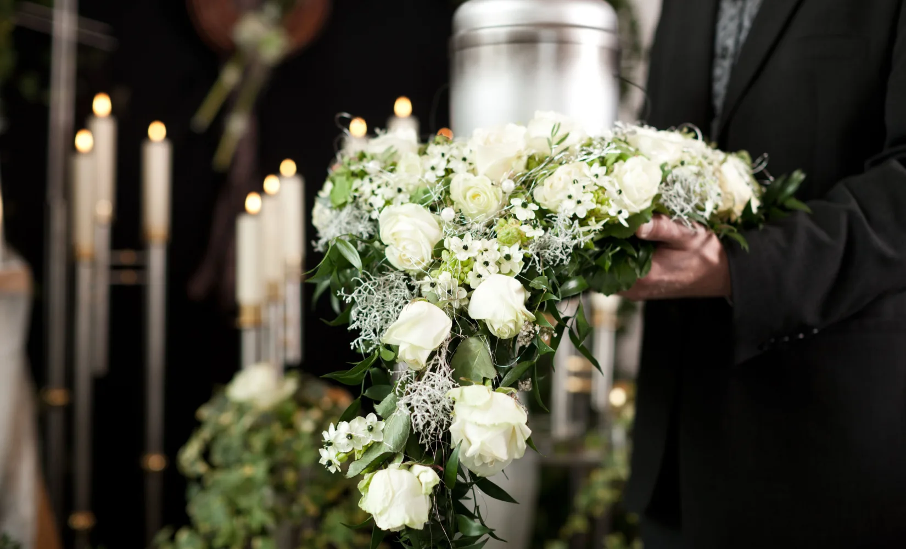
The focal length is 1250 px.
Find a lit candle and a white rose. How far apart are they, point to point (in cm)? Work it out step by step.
Lit candle: pixel (83, 196), depth ≈ 248.5 cm
White rose: pixel (486, 430), depth ≈ 111.8 cm
Difference across the image ≈ 81.8 cm
Depth difference = 248.5 − 111.8 = 136.7 cm
Total distance = √(difference across the image² + depth difference²) = √(81.8² + 136.7²) = 159.3 cm
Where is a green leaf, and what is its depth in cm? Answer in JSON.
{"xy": [384, 446], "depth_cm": 115.6}
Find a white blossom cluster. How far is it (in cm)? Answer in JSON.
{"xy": [349, 440], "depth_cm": 116.0}
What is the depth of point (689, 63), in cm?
177.4
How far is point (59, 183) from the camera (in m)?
3.012
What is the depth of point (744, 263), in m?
1.421
